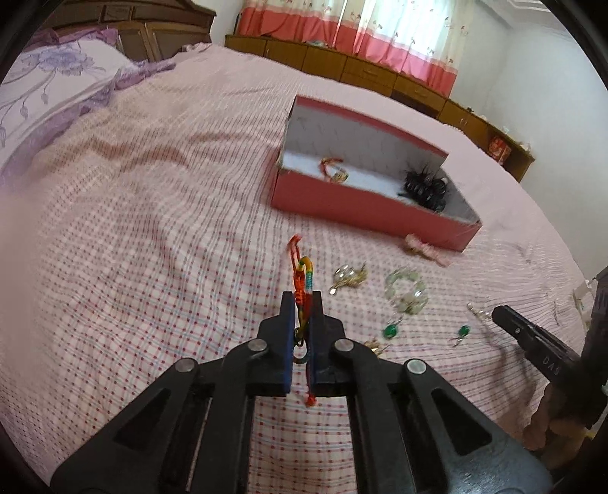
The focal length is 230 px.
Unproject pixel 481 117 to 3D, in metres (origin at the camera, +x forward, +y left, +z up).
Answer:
(1.597, -1.865, 1.289)

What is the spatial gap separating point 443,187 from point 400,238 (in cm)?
15.8

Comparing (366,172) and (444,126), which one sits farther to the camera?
(444,126)

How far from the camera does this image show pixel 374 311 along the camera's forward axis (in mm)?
168

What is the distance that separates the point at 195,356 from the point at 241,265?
0.07 meters

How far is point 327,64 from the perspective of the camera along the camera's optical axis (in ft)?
5.47

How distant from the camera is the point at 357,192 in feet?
0.69

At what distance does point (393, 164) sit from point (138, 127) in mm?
418

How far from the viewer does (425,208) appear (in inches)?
12.52

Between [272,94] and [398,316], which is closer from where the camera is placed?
[398,316]

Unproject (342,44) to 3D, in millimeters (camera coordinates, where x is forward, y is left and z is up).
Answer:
(1674, -425, 1979)

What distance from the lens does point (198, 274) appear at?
14.6cm

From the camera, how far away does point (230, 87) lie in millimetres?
550

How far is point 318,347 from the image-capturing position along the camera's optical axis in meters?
0.08

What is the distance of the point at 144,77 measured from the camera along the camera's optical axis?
0.38 meters

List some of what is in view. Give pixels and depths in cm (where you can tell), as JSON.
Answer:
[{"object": "open red box", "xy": [364, 203], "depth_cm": 21.7}, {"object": "red cord bracelet", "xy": [334, 169]}, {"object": "black feather clip", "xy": [424, 186], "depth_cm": 31.2}]

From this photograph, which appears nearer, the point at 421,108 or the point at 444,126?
the point at 444,126

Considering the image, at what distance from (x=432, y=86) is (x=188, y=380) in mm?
2929
